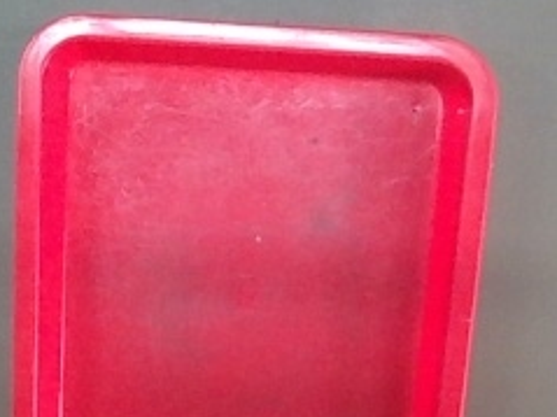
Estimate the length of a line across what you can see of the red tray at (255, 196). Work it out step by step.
True span ≈ 26.5 cm
Edge pixels: (16, 291), (472, 317)
Span in pixels = √((472 − 16)² + (317 − 291)²) = 457 px
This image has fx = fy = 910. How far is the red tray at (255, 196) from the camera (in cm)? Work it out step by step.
Distance from the camera = focal length × true span / span in pixels = 910 × 26.5 / 457 = 52.8 cm
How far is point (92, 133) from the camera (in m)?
0.531
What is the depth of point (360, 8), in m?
0.516
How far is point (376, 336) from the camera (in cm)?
55.0
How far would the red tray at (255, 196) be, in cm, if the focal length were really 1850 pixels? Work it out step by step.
Distance from the camera = focal length × true span / span in pixels = 1850 × 26.5 / 457 = 107.3 cm
